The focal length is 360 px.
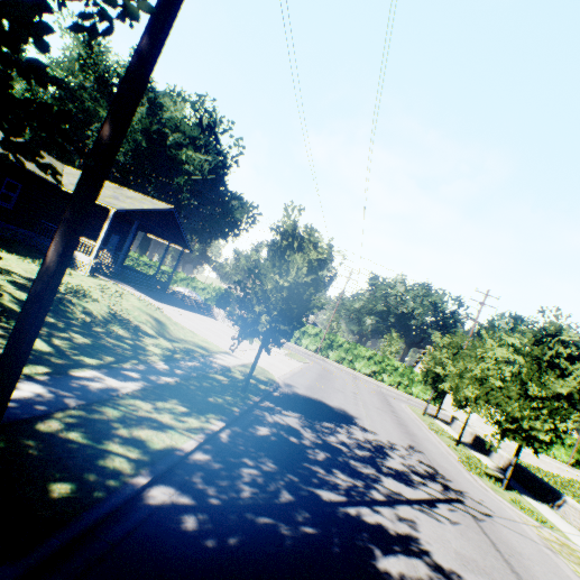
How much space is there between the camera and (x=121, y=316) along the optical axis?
14.6 meters

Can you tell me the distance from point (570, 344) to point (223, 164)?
2757 inches

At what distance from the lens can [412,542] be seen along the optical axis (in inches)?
276

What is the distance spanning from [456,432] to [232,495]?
26.2 meters

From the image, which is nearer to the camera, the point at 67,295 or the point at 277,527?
the point at 277,527

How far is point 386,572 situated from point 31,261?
57.0ft

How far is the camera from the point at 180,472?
5798 mm

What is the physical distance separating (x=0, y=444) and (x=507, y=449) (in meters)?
33.6

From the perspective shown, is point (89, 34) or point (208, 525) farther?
point (208, 525)

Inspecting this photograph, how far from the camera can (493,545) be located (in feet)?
28.3

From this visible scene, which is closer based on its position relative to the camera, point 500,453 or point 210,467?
point 210,467

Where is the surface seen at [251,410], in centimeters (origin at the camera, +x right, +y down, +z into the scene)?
(-122, 376, 1102)

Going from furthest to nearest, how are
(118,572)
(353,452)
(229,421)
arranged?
(353,452) → (229,421) → (118,572)

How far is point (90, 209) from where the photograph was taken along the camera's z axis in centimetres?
345

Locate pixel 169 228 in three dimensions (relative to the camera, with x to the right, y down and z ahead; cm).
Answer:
(-962, -486, 2811)

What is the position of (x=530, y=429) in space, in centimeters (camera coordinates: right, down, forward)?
(915, 537, 1425)

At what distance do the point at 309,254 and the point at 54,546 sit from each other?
384 inches

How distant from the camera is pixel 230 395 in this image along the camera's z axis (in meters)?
11.1

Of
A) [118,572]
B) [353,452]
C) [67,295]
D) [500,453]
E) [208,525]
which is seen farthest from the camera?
[500,453]

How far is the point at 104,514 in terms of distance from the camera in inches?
160

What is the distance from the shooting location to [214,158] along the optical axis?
233 feet

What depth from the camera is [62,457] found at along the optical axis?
15.3 ft

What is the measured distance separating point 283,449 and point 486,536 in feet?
17.8
